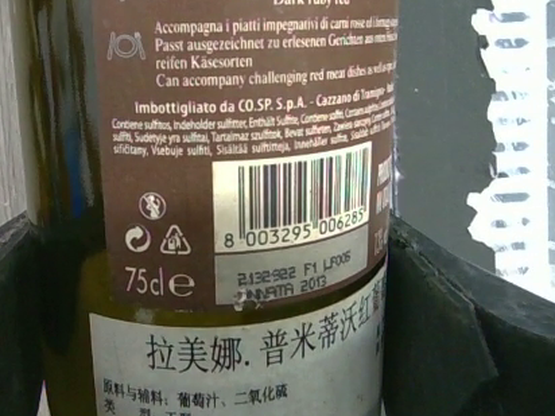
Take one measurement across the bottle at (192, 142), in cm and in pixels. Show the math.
True size ~ 6.4 cm
Opposite edges: (24, 142), (392, 142)
Size in pixels = 392 - 24 = 368 px
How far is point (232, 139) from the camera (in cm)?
8.4
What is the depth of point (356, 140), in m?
0.092
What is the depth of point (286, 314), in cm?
9.1
